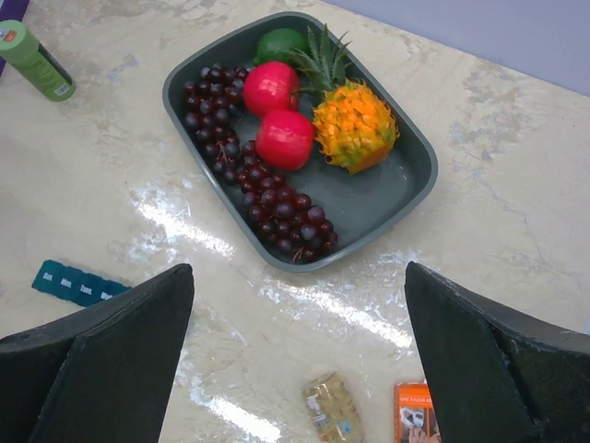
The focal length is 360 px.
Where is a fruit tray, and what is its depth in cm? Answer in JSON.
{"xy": [363, 203], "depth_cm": 49.6}
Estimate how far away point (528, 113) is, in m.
0.539
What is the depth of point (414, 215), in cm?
49.4
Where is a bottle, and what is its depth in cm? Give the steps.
Pixel: (21, 50)
Opposite edges: (20, 72), (45, 49)
Apparent size = √((45 − 20)² + (72 − 49)²) = 34 px
Physical size ≈ 4.6 cm
Distance = focal length × physical size / apparent size = 360 × 4.6 / 34 = 48.7 cm
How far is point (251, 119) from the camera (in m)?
0.528
